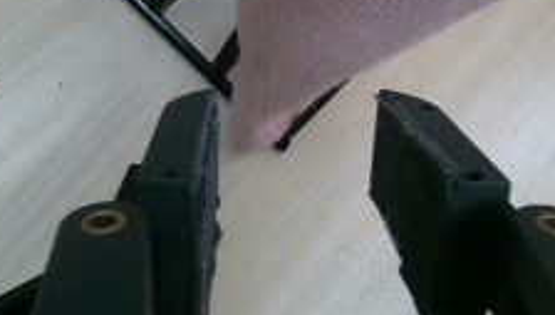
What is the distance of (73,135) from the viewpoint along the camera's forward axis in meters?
0.17

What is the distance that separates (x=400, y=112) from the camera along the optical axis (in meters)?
0.10

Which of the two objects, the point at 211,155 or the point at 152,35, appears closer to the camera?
the point at 211,155

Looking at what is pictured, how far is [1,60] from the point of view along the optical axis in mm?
170

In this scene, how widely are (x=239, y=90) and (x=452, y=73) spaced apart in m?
0.09

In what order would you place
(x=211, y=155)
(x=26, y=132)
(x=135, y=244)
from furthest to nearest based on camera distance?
(x=26, y=132) → (x=211, y=155) → (x=135, y=244)

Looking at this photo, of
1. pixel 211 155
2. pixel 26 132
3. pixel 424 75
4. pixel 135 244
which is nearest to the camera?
pixel 135 244

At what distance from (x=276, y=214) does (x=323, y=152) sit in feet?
0.09

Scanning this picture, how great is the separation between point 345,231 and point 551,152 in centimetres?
8.3

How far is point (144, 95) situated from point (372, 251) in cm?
9.1

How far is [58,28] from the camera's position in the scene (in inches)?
6.88

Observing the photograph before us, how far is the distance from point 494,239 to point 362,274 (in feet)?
0.34

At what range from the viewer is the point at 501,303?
0.258ft

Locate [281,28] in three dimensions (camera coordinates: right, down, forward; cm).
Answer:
(0.1, -2.7, 11.0)

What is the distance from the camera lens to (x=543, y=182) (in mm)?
198

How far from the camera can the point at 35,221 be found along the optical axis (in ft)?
0.54

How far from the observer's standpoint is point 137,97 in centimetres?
17.6

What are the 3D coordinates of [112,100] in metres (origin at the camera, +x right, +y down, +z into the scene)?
(-0.055, -0.019, 0.174)

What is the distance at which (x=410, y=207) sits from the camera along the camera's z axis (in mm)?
94

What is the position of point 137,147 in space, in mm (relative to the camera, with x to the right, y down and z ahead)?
(-46, -3, 174)

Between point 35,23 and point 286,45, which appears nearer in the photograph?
point 286,45

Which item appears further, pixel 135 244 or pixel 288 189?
pixel 288 189
